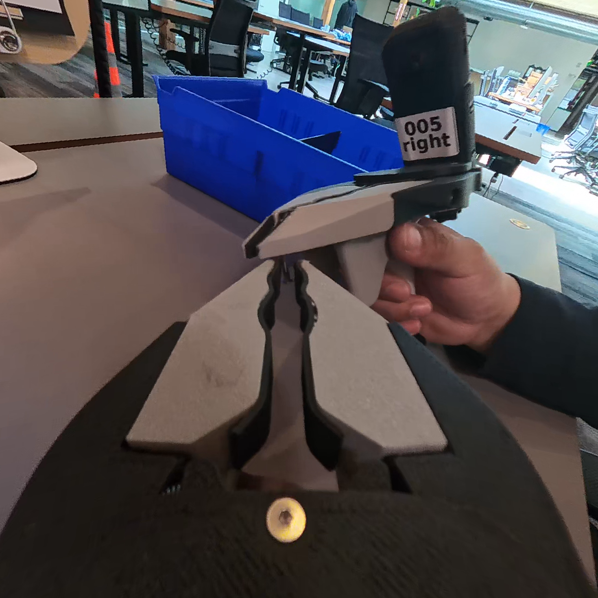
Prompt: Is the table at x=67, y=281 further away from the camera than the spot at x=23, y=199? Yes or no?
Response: No.

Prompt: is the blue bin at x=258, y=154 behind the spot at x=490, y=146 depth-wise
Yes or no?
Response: No.

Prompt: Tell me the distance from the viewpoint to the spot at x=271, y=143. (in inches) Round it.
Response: 12 inches.

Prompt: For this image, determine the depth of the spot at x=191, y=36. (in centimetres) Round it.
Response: 239 centimetres.

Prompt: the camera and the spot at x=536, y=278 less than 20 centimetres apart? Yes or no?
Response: No.

